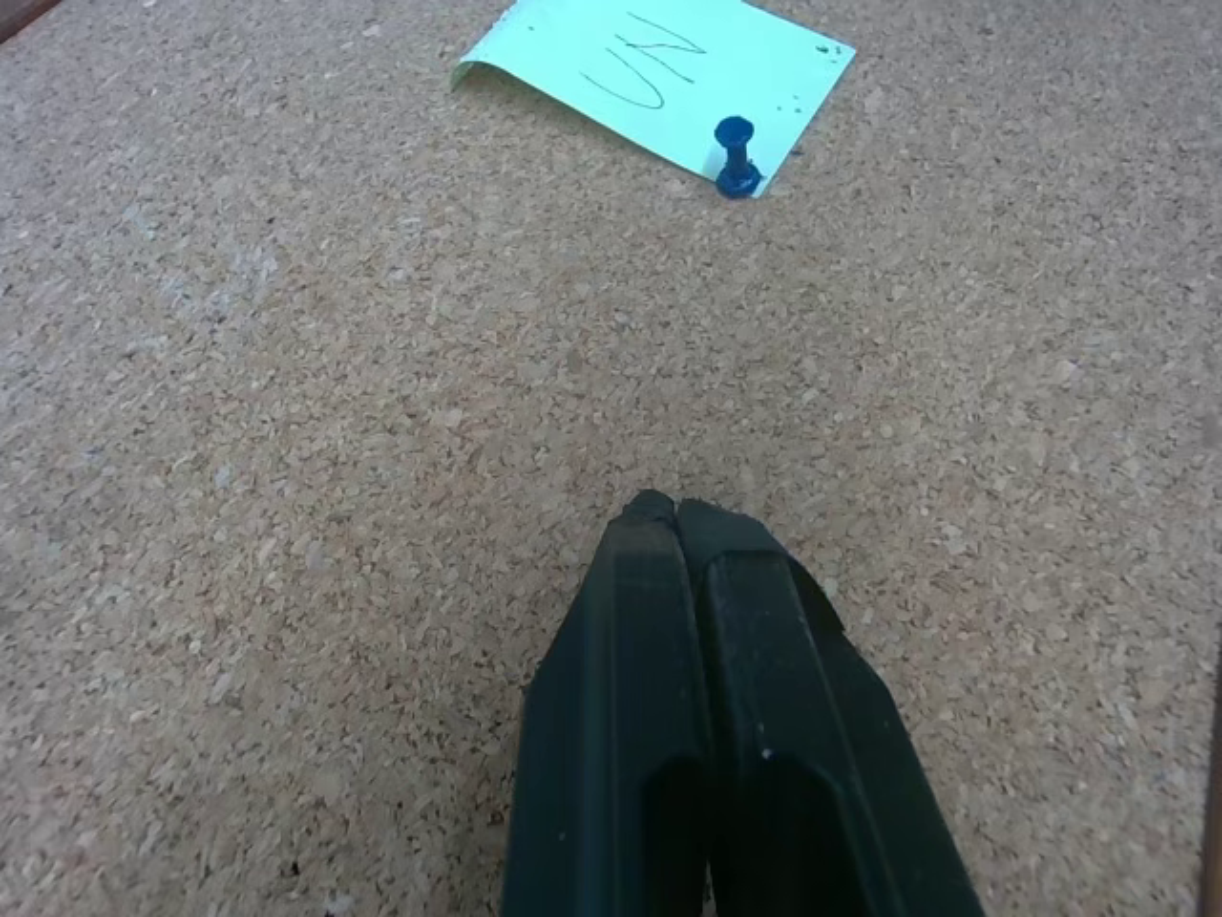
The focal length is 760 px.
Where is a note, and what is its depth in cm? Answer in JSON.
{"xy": [653, 65], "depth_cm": 16.1}
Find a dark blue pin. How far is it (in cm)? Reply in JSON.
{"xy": [736, 157], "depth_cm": 13.7}
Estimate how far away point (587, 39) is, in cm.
16.6
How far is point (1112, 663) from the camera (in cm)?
9.8
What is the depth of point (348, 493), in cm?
11.4
